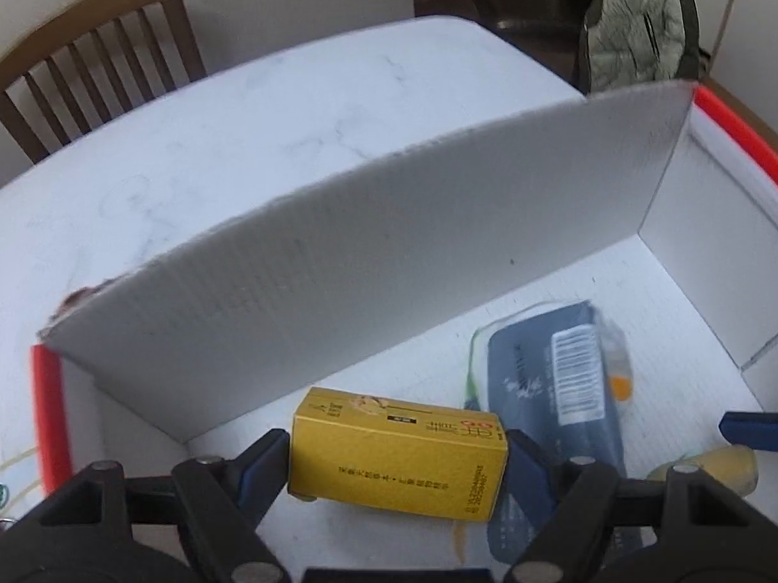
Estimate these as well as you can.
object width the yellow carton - 36 millimetres
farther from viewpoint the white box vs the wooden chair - The wooden chair
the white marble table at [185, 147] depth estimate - 325 millimetres
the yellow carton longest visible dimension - 66 millimetres
